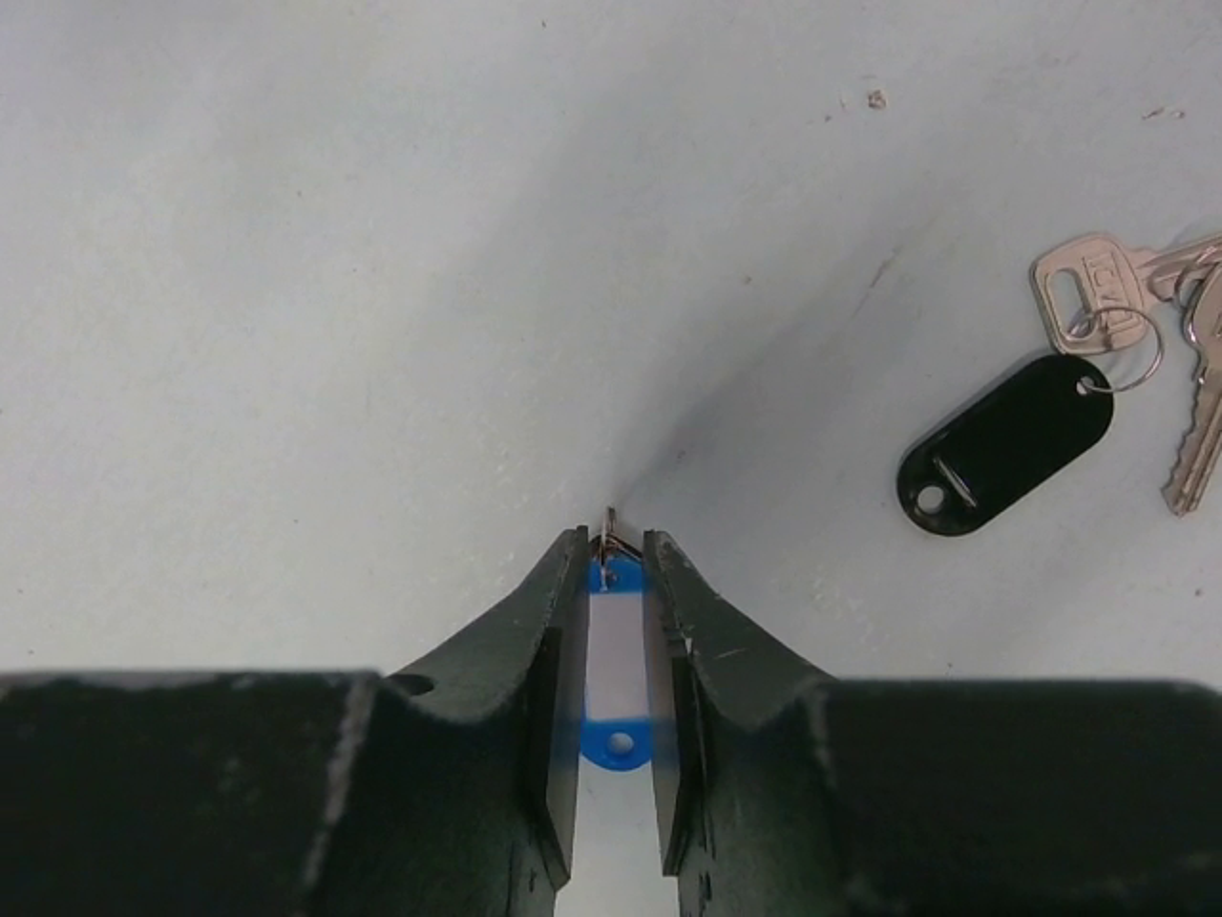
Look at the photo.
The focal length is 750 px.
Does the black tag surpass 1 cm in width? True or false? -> true
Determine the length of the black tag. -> 4.9 cm
